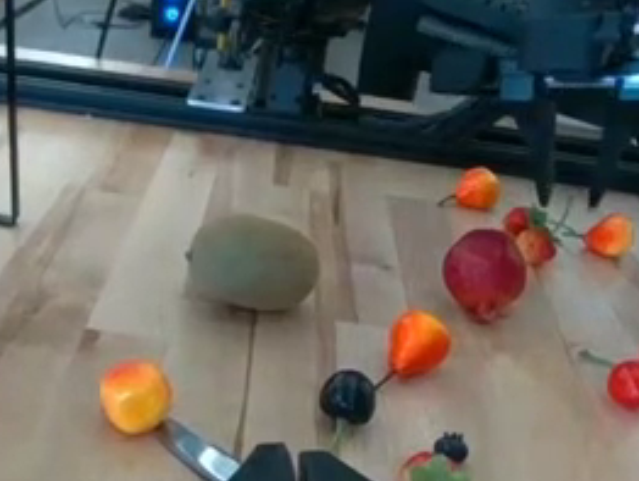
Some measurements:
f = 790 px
### To set a cup at the far right of the pair in the image, next to which object should it go, the red apple-like ball located at [486, 264] or the brown-green kiwi-like ball located at [252, 257]?
the red apple-like ball

### Sweeping the red apple-like ball located at [486, 264] away from the brown-green kiwi-like ball located at [252, 257] means moving it which way in the image, left or right?
right

